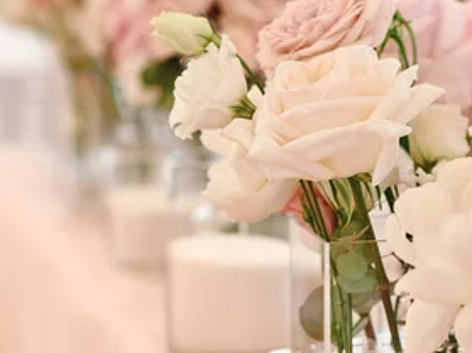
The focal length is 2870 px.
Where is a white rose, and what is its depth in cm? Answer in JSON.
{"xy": [337, 115], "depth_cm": 118.4}
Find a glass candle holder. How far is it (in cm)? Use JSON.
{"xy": [227, 289], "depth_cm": 155.2}
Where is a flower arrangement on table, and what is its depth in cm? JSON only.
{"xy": [357, 162], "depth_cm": 120.4}
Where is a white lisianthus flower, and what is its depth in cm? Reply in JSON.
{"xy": [469, 264], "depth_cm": 109.1}
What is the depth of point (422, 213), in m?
1.115
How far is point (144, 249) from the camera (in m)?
1.850
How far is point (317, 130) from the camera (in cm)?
118.6
